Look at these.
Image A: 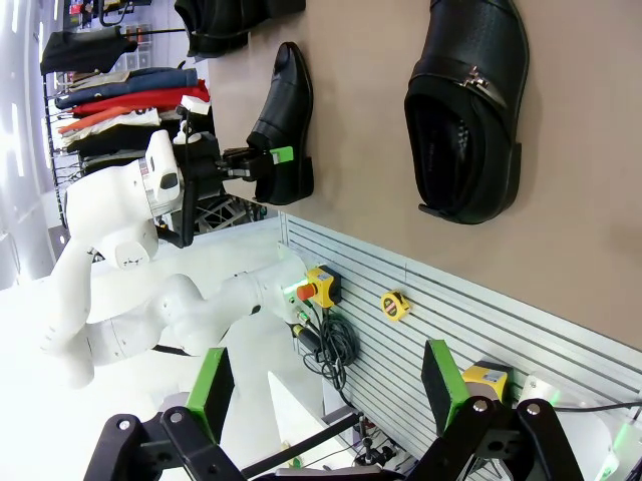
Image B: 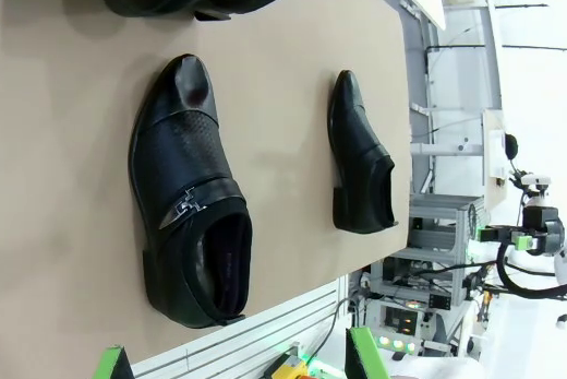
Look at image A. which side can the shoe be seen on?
right

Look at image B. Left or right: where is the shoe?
left

